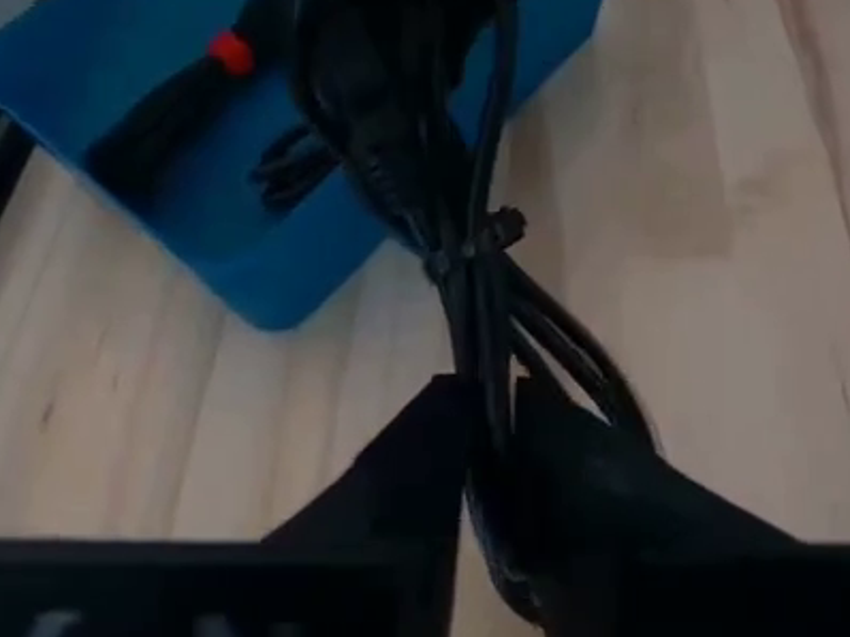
<question>How much space is there between your fingertips and the blue bin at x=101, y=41?</question>
<answer>31.5 cm</answer>
